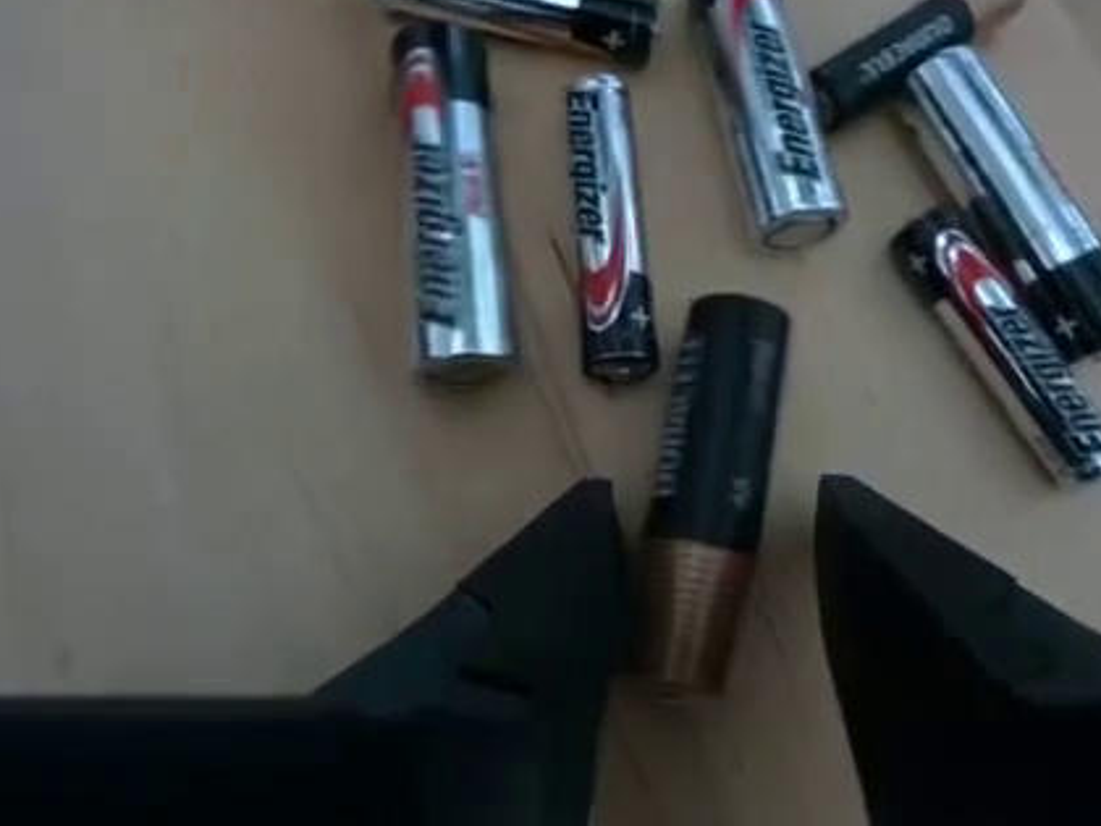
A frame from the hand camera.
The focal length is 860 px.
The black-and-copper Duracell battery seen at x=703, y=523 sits 101 mm from the camera.
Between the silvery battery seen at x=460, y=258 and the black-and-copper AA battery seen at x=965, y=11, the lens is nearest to the silvery battery.
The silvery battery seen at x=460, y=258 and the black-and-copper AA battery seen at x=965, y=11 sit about 87 mm from each other.
